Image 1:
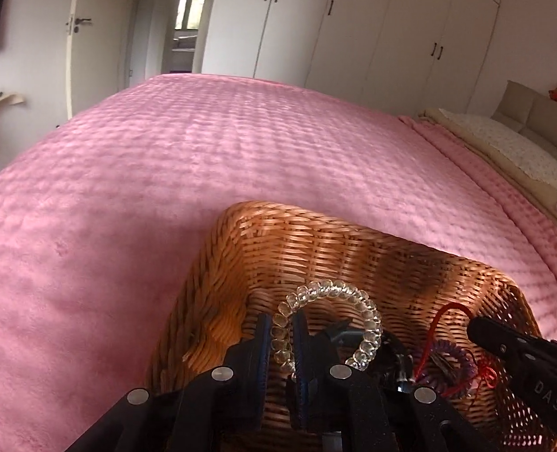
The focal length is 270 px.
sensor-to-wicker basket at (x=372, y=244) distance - 7.9 inches
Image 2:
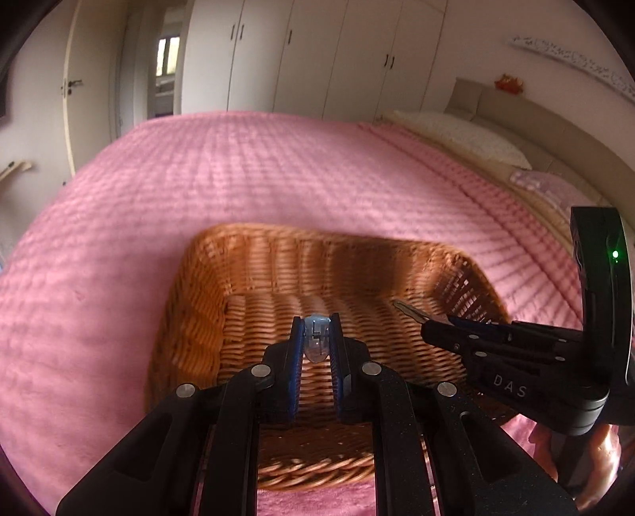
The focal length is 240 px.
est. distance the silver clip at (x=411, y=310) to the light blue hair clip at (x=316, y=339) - 4.4 inches
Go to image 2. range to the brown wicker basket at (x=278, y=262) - 8.6 inches
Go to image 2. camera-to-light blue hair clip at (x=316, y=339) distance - 4.6 inches
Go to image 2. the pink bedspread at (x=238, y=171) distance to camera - 16.8 inches
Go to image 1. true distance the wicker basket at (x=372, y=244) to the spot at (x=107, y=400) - 8.5 inches
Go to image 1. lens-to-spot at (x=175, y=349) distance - 4.0 inches
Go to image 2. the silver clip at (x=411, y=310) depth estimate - 7.6 inches
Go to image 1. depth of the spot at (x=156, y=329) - 6.4 inches
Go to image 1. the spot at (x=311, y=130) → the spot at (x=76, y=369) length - 23.0 inches
